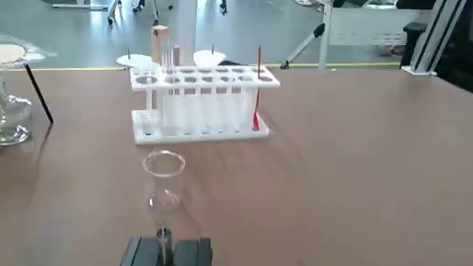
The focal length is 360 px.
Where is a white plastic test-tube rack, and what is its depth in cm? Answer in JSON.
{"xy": [194, 103], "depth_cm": 54.0}
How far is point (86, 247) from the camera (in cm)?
37.8
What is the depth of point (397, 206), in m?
0.464
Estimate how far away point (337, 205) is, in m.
0.459
